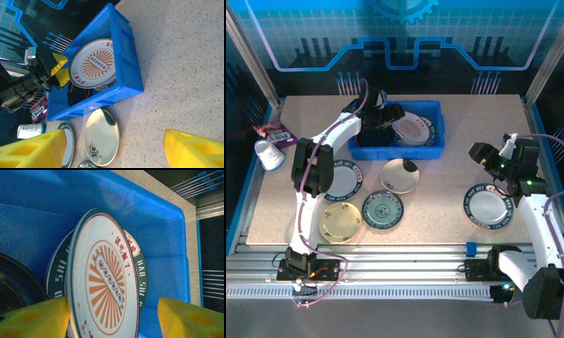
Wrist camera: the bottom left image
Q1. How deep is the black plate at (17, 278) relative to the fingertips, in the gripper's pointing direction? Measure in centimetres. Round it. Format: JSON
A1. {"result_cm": 3}

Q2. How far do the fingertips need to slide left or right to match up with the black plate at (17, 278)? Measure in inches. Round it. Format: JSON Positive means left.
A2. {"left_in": 3}

